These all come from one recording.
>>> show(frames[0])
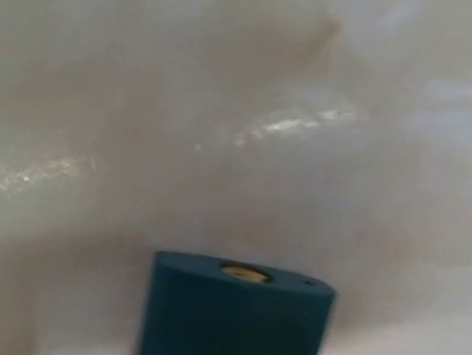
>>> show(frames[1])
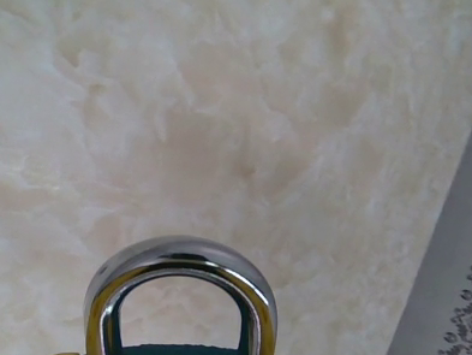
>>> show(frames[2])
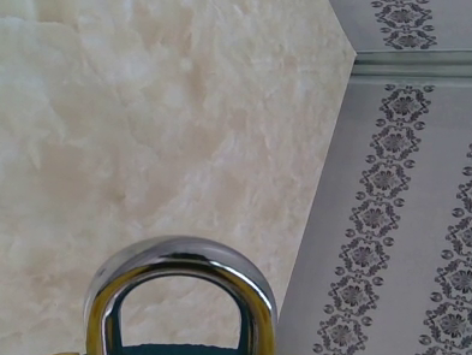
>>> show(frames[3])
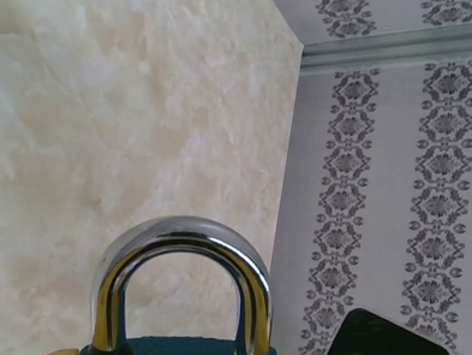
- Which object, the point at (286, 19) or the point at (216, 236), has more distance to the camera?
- That's the point at (286, 19).
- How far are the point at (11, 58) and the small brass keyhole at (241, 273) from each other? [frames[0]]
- Roughly 6.1 cm.
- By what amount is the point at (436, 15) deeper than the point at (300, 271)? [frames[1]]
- My estimate is 7.4 cm.
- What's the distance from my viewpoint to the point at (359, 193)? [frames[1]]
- Roughly 46.3 cm from the viewpoint.
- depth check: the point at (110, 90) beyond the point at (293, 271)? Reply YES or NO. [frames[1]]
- NO
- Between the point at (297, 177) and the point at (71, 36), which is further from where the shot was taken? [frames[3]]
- The point at (297, 177) is further.
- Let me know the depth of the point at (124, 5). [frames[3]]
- Roughly 39.2 cm from the viewpoint.
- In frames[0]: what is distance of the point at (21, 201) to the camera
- Looks like 9.1 cm.
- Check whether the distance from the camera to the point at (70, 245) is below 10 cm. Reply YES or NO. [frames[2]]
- NO
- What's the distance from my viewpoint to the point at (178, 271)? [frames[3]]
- 47.5 cm, roughly.
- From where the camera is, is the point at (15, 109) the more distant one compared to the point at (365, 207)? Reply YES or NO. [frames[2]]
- NO
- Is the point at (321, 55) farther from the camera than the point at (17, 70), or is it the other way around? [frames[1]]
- The point at (321, 55), by depth.
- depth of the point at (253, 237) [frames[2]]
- 56.9 cm from the camera.
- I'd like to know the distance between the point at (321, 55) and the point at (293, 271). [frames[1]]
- 17.6 cm or so.
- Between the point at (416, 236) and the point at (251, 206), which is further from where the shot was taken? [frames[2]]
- The point at (416, 236) is further.
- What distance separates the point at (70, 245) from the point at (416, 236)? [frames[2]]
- It comes to 52.7 cm.
